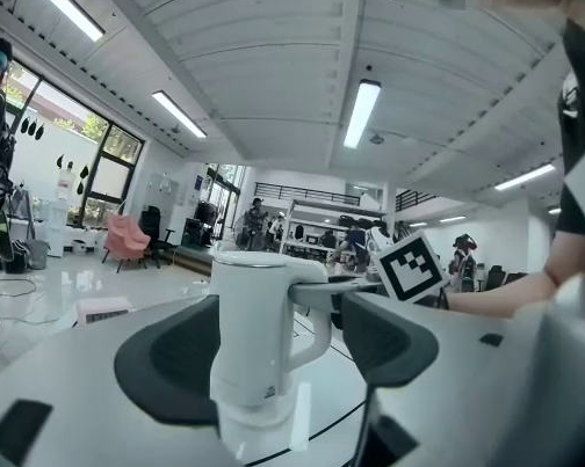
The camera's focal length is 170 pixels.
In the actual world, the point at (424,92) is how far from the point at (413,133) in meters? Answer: 0.82 m.
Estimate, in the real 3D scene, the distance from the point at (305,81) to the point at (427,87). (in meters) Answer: 1.36 m.
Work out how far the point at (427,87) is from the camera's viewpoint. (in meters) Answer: 1.22 m.
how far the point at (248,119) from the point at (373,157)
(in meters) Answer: 2.36 m.
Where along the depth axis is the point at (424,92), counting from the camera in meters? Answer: 1.30 m.
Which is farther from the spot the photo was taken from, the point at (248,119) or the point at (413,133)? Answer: The point at (248,119).
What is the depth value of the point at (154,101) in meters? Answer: 1.92 m.
